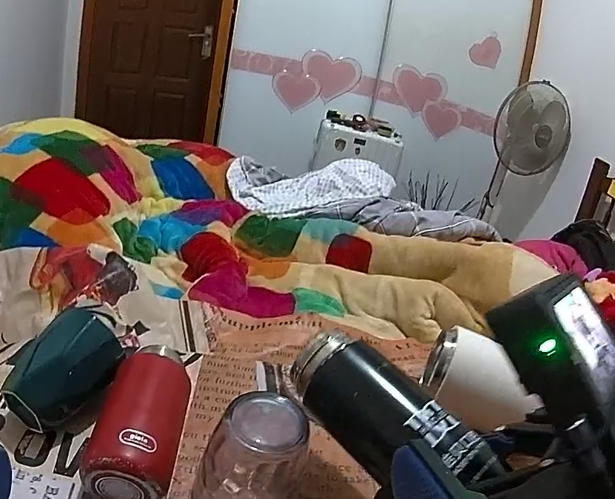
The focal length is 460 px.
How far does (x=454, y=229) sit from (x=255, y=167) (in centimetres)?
50.6

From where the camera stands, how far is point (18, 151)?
0.73 meters

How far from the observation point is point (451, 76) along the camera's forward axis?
6.873 ft

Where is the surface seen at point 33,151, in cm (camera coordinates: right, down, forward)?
(-49.9, -20.3, 73.4)

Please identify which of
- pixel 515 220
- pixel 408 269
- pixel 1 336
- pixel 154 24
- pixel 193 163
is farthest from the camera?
pixel 154 24

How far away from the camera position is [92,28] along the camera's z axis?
7.594ft

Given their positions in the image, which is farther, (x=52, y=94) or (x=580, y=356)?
(x=52, y=94)

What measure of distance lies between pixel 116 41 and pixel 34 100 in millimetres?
626

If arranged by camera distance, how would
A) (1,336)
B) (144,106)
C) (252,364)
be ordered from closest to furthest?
(252,364), (1,336), (144,106)

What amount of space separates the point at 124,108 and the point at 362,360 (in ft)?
8.86

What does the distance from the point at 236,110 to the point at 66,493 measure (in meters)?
2.04

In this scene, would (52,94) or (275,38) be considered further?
(52,94)

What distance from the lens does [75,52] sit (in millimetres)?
2352

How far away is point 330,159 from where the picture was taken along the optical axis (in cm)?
189.1

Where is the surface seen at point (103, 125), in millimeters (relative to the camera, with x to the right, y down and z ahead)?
(-1219, -813, 2574)

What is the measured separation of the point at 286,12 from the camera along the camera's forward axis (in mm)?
1937

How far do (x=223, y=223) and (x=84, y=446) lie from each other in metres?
0.59

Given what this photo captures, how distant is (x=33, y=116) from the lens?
2100mm

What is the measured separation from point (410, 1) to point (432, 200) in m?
1.00

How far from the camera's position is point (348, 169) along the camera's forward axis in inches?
44.69

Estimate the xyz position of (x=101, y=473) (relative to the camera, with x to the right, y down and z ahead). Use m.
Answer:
(-0.117, 0.131, 0.224)

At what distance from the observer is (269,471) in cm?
23.6

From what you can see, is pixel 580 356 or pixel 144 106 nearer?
pixel 580 356
